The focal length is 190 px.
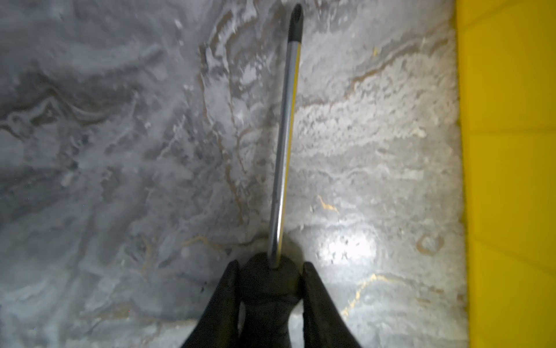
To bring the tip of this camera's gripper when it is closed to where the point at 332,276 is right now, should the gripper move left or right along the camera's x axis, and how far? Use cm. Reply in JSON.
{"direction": "right", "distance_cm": 2.9}

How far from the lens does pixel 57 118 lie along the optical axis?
0.086m

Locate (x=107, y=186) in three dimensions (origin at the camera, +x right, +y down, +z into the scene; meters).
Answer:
(-0.077, 0.008, 0.089)

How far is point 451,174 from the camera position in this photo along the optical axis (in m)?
0.094

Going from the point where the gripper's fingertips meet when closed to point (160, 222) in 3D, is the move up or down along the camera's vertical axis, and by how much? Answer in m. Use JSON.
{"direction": "up", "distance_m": 0.026}

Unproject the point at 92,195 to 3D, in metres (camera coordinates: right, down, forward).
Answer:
(-0.084, 0.012, 0.090)

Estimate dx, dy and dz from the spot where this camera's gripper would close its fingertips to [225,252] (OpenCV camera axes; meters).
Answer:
(-0.023, -0.012, 0.000)

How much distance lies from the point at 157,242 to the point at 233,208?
40 mm

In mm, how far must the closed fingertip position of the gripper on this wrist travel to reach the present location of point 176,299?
49

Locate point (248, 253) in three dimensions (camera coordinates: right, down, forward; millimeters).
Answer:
(-13, 39, 95)

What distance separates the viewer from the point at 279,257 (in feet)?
0.271

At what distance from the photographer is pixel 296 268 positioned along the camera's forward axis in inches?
3.33

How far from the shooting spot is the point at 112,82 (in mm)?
85

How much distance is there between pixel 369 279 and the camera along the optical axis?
98 mm

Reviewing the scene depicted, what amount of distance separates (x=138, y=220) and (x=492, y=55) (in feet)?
0.531

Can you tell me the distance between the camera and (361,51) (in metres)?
0.088

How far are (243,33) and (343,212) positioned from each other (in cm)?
8.9

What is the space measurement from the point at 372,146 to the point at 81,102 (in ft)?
0.435

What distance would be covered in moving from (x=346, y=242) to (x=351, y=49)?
84mm

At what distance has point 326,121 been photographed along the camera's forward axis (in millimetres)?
90

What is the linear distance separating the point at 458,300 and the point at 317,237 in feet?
0.263

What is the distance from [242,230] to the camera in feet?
0.307
